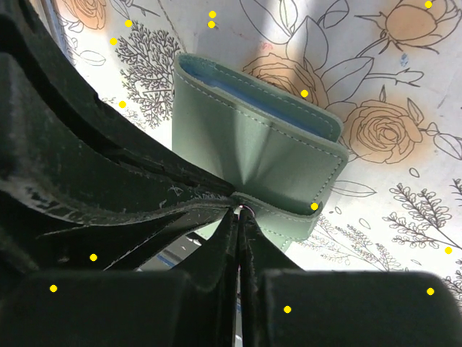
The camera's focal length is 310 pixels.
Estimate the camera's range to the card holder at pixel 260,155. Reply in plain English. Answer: I'd estimate 5.0 in.
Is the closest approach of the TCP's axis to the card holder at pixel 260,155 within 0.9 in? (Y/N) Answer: N
